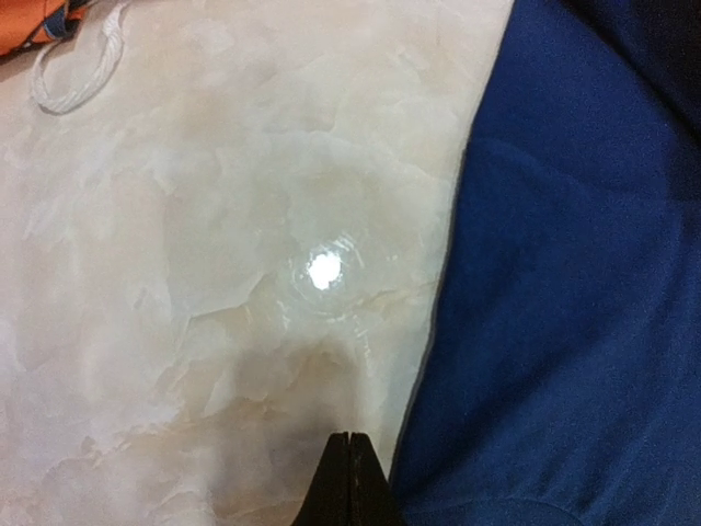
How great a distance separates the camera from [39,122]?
0.108m

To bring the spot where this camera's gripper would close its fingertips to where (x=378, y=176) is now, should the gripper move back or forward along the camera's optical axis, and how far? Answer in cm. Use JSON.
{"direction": "forward", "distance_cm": 2.3}

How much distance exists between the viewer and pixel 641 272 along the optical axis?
0.381 ft

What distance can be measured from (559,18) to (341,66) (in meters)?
0.125

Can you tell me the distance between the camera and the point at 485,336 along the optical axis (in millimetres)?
104

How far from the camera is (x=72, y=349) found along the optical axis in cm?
9.4

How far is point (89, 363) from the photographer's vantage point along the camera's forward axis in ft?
0.308

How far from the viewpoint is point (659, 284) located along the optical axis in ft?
0.381

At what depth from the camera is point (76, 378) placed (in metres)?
0.092

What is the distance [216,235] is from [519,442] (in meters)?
0.112

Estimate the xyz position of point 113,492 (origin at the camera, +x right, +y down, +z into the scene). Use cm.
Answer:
(-7.4, 7.4, 8.5)

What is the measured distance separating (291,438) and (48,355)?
0.277 ft

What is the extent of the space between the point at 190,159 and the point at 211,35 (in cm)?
5.7

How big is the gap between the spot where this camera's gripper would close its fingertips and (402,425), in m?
0.018

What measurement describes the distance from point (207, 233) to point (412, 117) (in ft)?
0.255

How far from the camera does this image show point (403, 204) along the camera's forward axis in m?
0.114

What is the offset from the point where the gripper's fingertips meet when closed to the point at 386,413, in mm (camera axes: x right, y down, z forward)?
(11, -8, 7)

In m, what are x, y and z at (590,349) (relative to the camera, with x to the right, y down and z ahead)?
(0.083, 0.031, 0.106)

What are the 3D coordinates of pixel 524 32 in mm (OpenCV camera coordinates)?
(81, -104, 137)

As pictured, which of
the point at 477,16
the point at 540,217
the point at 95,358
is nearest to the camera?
the point at 95,358

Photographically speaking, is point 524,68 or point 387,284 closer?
point 387,284

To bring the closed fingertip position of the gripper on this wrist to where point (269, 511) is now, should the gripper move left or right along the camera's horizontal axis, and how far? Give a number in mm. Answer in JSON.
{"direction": "left", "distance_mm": 23}

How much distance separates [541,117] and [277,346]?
0.127 meters

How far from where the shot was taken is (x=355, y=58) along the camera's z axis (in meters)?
0.125

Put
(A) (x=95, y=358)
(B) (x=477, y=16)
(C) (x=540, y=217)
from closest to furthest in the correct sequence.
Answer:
(A) (x=95, y=358) → (C) (x=540, y=217) → (B) (x=477, y=16)

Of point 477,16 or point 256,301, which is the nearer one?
point 256,301
